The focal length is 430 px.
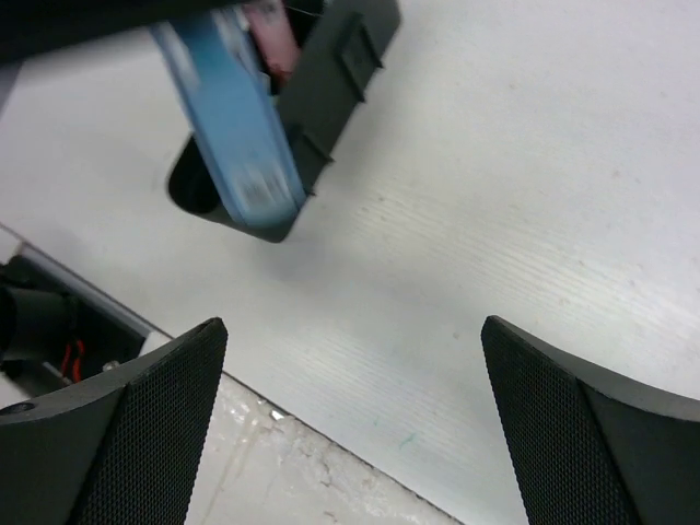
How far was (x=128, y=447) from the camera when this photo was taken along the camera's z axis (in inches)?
3.42

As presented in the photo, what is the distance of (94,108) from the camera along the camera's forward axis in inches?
18.33

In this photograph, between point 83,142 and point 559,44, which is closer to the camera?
point 559,44

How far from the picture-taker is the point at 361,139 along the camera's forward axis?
1.197ft

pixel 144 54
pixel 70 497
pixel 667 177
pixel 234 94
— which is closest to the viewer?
pixel 70 497

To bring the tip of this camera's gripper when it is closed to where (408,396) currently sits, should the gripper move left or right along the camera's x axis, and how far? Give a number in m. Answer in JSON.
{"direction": "right", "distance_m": 0.038}

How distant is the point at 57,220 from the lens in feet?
1.49

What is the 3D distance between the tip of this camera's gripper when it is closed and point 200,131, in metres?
0.08

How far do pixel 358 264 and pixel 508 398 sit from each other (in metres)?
0.23

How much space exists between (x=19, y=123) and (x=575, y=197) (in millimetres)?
598

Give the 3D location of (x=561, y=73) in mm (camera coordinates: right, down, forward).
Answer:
(155, -149, 325)

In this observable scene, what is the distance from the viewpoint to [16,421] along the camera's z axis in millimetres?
68

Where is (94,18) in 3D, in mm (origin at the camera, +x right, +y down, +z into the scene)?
(-61, -58, 97)

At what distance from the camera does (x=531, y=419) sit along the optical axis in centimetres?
11.2

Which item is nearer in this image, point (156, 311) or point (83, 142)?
point (156, 311)

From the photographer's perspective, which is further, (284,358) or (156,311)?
(156,311)

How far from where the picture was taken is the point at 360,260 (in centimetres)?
34.7

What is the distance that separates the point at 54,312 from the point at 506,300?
0.39m

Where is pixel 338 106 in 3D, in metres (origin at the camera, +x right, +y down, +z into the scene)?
(-0.016, -0.126, 0.332)

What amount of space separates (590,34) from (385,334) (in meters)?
0.28

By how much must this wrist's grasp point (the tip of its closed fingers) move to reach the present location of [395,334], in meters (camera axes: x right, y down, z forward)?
(0.029, 0.032, 0.180)

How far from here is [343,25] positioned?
0.958ft

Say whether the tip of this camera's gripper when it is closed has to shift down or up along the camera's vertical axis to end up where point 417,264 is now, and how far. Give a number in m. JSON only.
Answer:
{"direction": "up", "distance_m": 0.022}

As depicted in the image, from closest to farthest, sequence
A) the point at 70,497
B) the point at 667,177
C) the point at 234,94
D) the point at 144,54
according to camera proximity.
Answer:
the point at 70,497
the point at 234,94
the point at 667,177
the point at 144,54

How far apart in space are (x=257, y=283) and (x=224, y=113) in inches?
10.00

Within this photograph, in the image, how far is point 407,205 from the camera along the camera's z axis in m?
0.34

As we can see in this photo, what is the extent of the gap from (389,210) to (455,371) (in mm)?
134
